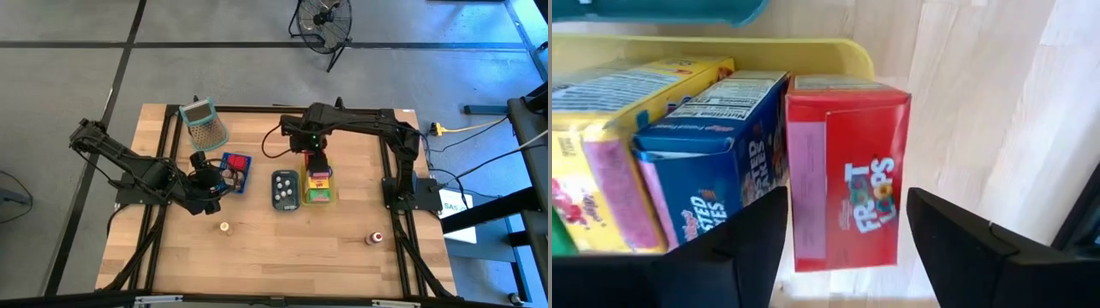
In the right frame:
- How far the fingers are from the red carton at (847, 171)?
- 1.4 cm
